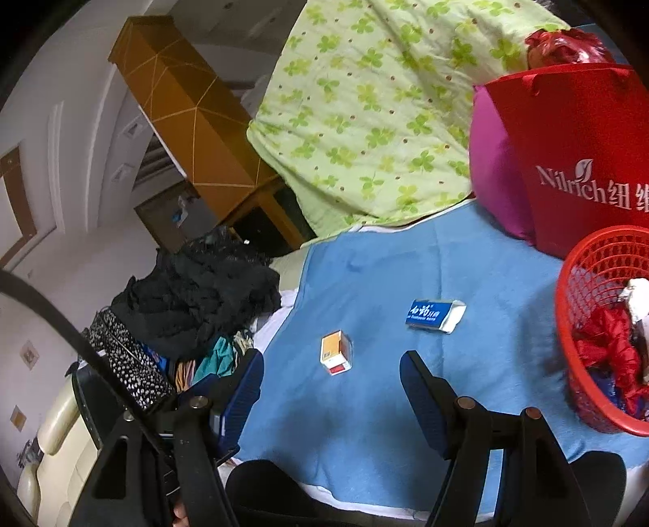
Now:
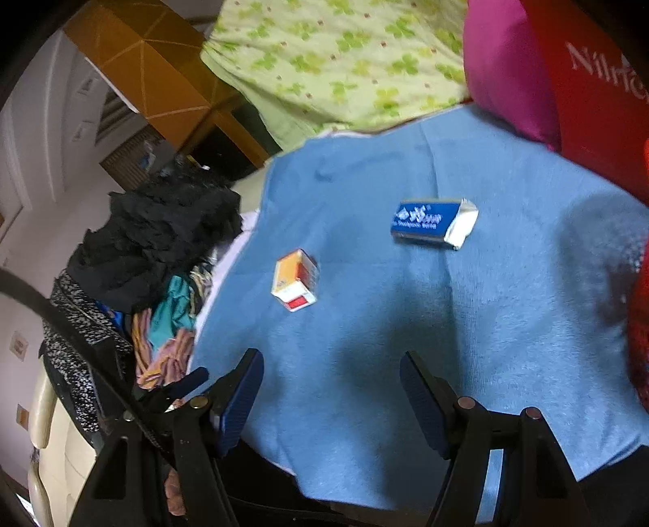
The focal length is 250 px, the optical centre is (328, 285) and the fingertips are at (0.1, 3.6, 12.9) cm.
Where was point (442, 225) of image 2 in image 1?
[439, 318]
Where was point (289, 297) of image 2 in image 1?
[332, 365]
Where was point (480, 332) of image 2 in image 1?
[460, 386]
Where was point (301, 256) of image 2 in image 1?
[341, 336]
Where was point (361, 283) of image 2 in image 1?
[383, 356]
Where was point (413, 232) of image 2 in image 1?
[420, 323]
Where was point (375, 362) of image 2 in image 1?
[395, 411]
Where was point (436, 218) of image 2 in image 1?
[436, 313]
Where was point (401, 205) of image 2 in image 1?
[414, 303]
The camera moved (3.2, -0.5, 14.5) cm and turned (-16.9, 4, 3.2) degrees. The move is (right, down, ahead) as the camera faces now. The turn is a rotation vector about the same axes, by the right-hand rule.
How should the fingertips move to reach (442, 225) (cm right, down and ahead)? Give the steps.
Same point in image 1: (439, 318)
Lens distortion: small
With the camera's turn undone = (439, 318) rotated by (16.9, -4, -3.2) degrees = (419, 238)
Disparity in x = 419 - 442 = -23 px
Pixels from centre = 419 - 328 = 91 px
Depth = (focal length · move right - pixels from centre · move ahead) / disparity = (250 · 3.2 - 91 · 14.5) / (-23) = (800 - 1319.5) / (-23) = -519.5 / (-23) = 22.6 cm
Right of the camera ≈ 11.4 cm
Down from the camera ≈ -6.0 cm
Offset = (right, down, depth) - fingertips = (11.4, -6.0, 22.6) - (0.1, 3.6, 12.9) = (11.3, -9.6, 9.7) cm
Between the fingers? no
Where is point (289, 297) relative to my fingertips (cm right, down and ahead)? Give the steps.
Same point in image 1: (332, 365)
Lens distortion: small
With the camera's turn undone = (332, 365) rotated by (16.9, -4, -3.2) degrees = (317, 289)
Disparity in x = 317 - 289 = 28 px
Pixels from centre = 317 - 328 = -11 px
Depth = (focal length · move right - pixels from centre · move ahead) / disparity = (250 · 3.2 - (-11) · 14.5) / 28 = (800 - (-159.5)) / 28 = 959.5 / 28 = 34.3 cm
Right of the camera = (x - centre x) · depth / focal length = (289 - 328) · 34.3 / 250 = -5.4 cm
Down from the camera = (y - centre y) · depth / focal length = (297 - 285) · 34.3 / 250 = 1.6 cm
Offset = (right, down, depth) - fingertips = (-5.4, 1.6, 34.3) - (0.1, 3.6, 12.9) = (-5.5, -2.0, 21.4) cm
Between the fingers? no
